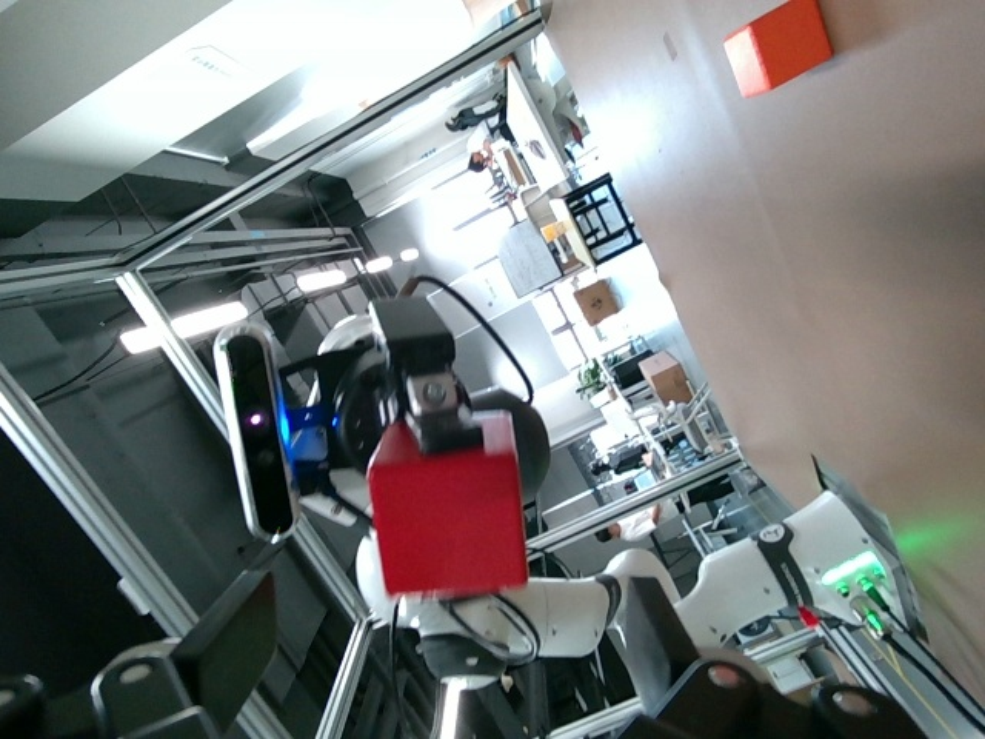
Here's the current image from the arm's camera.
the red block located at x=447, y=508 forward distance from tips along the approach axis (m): 0.080
